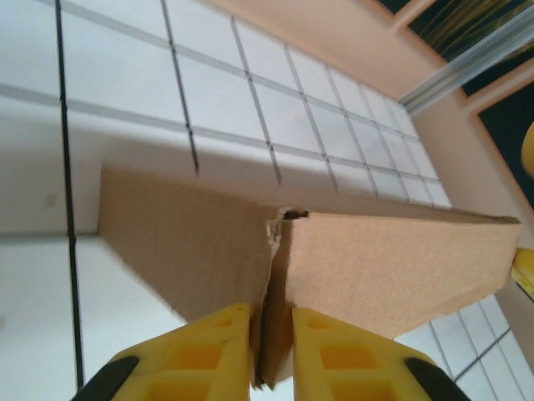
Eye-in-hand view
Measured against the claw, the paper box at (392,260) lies right.
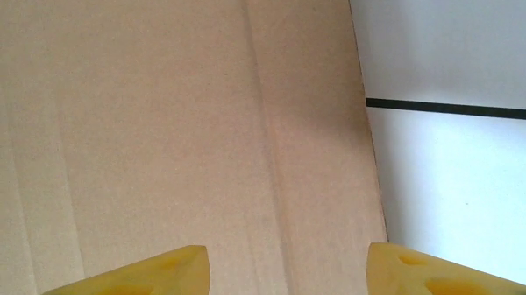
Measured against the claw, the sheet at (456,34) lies right.
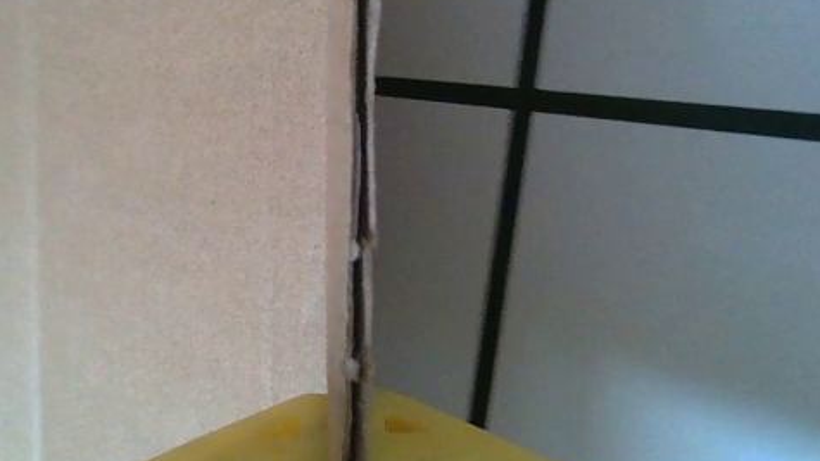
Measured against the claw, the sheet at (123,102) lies left.
